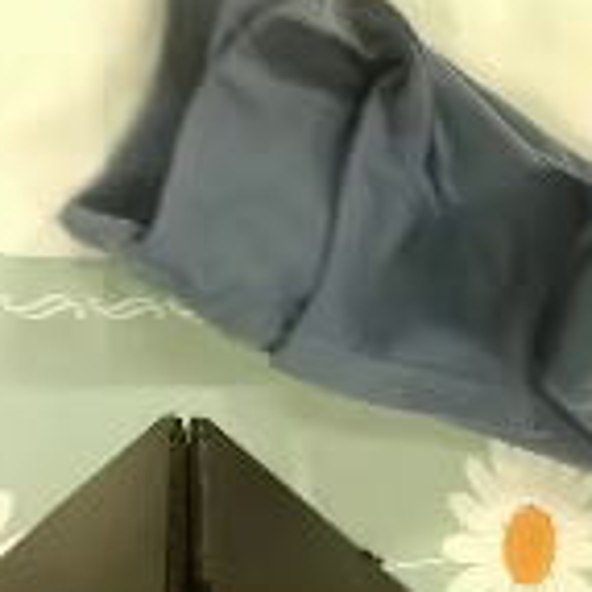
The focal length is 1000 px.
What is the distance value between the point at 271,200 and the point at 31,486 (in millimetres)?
155

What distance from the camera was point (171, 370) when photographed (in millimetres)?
392

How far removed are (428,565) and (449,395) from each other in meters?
0.080

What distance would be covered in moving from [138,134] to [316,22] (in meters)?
0.099

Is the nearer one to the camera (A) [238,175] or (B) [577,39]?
(A) [238,175]

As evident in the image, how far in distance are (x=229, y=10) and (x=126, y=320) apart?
13.9 centimetres

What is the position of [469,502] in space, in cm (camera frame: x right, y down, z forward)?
(8.3, 10.0, 48.7)

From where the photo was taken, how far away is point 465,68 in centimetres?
50.9

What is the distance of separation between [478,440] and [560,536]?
0.257 ft

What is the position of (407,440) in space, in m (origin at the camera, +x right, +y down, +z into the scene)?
(0.051, 0.067, 0.466)

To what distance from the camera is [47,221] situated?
36.4 centimetres

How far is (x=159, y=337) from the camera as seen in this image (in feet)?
1.278

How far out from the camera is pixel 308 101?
437 millimetres

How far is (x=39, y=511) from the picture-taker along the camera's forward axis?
1.157 ft

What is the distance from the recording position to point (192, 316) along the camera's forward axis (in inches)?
15.74

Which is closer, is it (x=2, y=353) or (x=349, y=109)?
(x=2, y=353)

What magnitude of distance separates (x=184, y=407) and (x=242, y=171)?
0.101 meters

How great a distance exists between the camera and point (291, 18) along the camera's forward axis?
1.401ft

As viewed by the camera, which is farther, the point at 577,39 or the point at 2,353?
the point at 577,39

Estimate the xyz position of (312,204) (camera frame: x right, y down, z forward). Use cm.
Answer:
(0.7, -4.0, 43.4)

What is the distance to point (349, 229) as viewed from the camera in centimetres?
44.1
